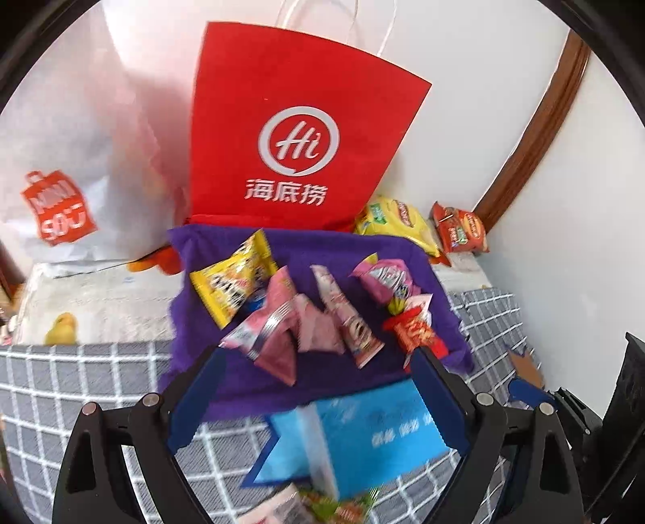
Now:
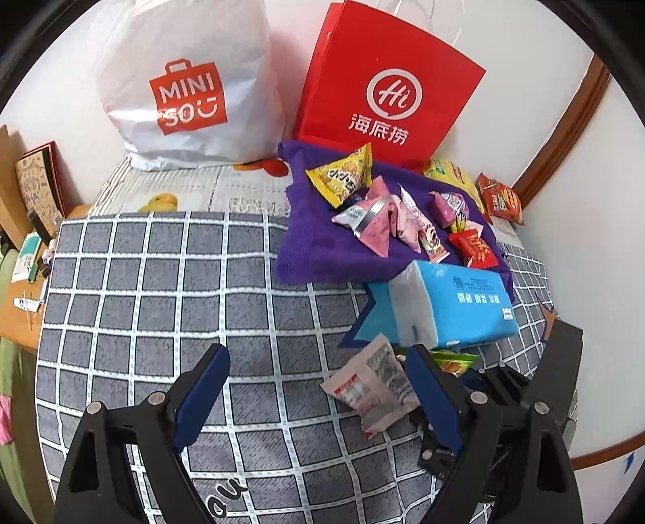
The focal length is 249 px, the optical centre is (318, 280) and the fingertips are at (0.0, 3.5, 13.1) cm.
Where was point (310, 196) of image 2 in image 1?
[191, 317]
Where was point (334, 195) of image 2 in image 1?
[220, 311]
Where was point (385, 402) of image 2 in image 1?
out of view
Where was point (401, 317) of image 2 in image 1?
[310, 453]
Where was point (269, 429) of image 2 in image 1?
out of view
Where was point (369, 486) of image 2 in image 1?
out of view
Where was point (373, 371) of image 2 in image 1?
[282, 520]
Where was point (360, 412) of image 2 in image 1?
out of view
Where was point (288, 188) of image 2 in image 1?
[171, 304]
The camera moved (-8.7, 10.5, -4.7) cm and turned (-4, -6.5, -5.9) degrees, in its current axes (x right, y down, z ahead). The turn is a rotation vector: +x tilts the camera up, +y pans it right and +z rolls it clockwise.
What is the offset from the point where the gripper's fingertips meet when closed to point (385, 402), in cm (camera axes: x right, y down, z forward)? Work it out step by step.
In image 1: out of view, so can't triangulate
Depth: about 17.8 cm
Right of the camera: about 5.4 cm
Down from the camera: about 9.9 cm
Offset = (right, down, depth) - fingertips = (5.4, 9.9, 17.8) - (0.0, 3.5, 13.1) = (5.4, 6.4, 4.7) cm
Is that point where the fingertips would close? no
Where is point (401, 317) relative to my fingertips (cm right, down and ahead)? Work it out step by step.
In image 1: (310, 453)
Lens distortion: too large to triangulate
Depth: about 24.4 cm
Right of the camera: about 8.6 cm
Down from the camera: about 3.8 cm
Offset = (right, down, depth) - fingertips = (8.6, 3.8, 24.4) - (0.0, 3.5, 13.1) = (8.6, 0.3, 11.3) cm
Is that point where the fingertips would close? no
